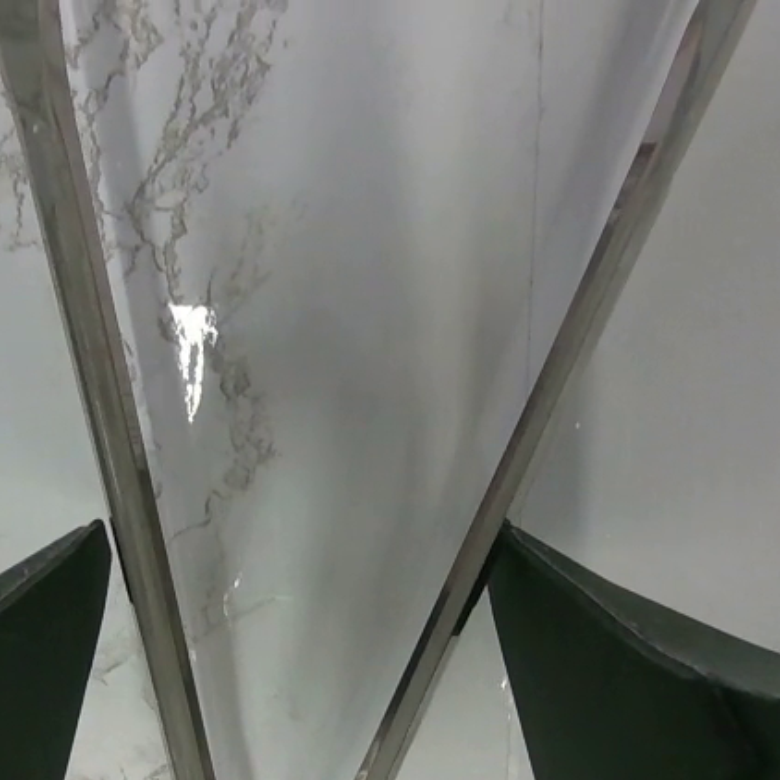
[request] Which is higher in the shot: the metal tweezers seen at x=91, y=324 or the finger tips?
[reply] The metal tweezers seen at x=91, y=324.
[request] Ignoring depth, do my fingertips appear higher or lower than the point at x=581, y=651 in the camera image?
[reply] Higher.
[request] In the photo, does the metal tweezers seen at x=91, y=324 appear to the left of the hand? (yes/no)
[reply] Yes.
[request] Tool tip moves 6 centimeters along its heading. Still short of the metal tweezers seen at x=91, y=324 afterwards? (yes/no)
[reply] No.
